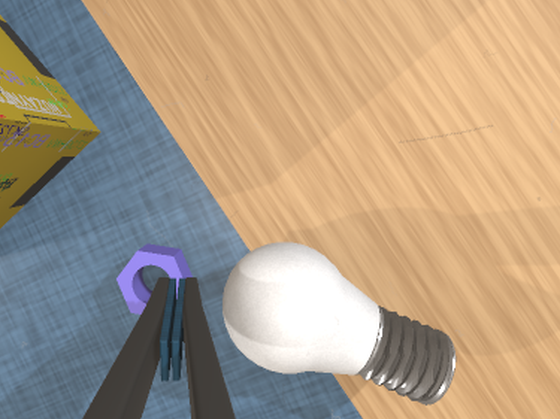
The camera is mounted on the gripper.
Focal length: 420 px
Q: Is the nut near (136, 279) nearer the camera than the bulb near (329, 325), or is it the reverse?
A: The bulb
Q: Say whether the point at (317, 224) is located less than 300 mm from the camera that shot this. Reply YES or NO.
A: YES
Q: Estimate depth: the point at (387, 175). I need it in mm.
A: 169 mm
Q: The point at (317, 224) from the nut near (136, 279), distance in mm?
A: 77 mm
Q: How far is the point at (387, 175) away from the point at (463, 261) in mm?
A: 44 mm
